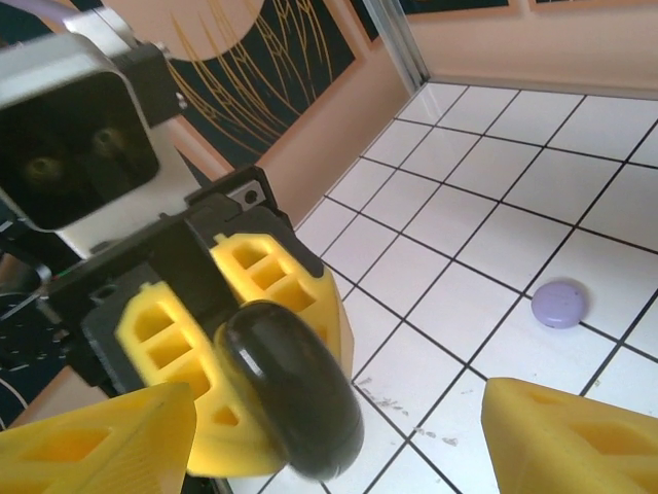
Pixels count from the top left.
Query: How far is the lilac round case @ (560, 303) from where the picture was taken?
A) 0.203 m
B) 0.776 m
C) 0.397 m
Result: C)
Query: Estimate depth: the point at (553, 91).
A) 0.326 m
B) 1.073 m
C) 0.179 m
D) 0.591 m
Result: D)
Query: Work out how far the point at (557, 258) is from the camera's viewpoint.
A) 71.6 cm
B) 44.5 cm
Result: B)
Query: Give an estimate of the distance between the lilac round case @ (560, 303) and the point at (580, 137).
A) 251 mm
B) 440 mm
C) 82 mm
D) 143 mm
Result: A)
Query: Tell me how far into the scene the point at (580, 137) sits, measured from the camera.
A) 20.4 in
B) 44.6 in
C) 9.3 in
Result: A)
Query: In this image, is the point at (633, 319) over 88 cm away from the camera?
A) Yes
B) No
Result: B)
